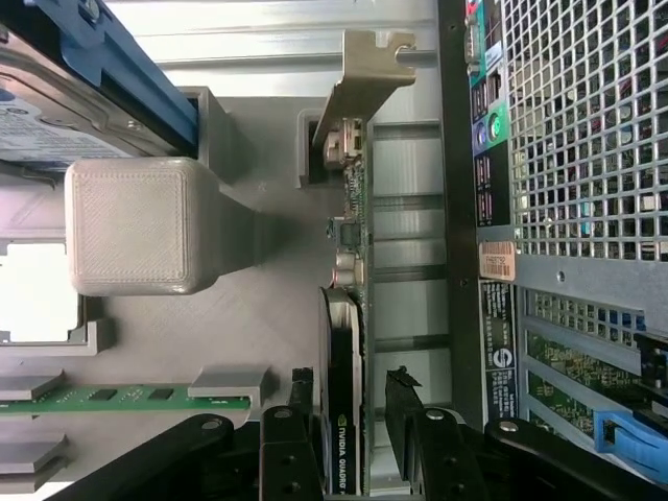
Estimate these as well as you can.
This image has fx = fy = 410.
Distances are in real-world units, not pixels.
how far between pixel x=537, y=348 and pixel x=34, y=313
252 millimeters

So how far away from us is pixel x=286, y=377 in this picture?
228 millimeters

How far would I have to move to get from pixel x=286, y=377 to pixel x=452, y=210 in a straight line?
128 millimeters

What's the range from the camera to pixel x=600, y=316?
130 millimeters

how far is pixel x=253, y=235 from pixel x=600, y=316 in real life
157 millimeters

